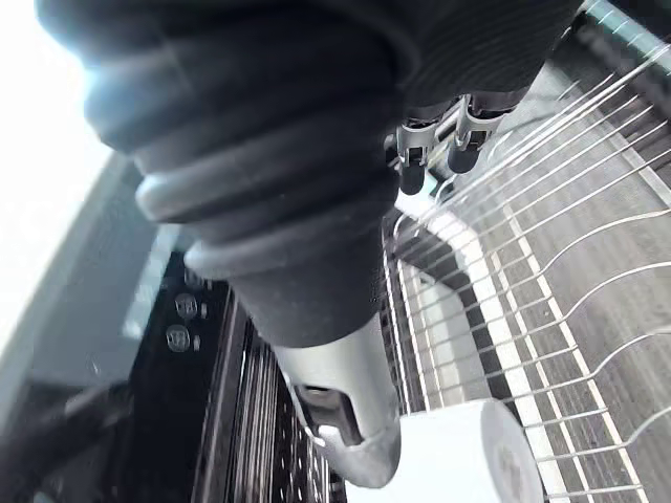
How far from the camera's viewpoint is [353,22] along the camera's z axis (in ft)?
0.16

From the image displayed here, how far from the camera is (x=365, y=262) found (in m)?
0.07

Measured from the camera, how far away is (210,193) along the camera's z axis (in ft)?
0.17

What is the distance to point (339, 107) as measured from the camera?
0.164 feet

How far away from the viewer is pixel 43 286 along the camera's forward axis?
16.5cm

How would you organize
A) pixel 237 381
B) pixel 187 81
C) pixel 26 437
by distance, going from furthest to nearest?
pixel 237 381 → pixel 26 437 → pixel 187 81

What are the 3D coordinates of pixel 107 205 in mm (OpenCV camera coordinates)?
(-143, -39, 208)

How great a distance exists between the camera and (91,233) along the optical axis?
19.5 centimetres

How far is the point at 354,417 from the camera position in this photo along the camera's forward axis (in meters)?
0.07

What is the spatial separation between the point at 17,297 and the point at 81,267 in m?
0.03

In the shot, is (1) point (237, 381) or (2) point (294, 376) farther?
(1) point (237, 381)

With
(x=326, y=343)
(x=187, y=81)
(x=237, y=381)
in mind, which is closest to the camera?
(x=187, y=81)

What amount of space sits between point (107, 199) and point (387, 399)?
0.718 ft

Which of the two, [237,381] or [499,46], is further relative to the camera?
[237,381]

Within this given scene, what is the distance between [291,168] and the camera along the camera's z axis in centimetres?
5.1

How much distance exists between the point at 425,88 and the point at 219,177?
57 millimetres

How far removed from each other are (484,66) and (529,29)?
1.1 cm

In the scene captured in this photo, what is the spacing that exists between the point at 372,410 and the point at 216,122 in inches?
2.67

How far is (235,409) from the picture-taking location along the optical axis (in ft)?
0.88

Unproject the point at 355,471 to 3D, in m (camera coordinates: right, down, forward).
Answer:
(0.008, 0.053, 0.081)

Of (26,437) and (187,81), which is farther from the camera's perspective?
(26,437)

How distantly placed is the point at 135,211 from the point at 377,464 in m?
0.23

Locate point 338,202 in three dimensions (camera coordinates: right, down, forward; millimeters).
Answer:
(2, -11, 57)
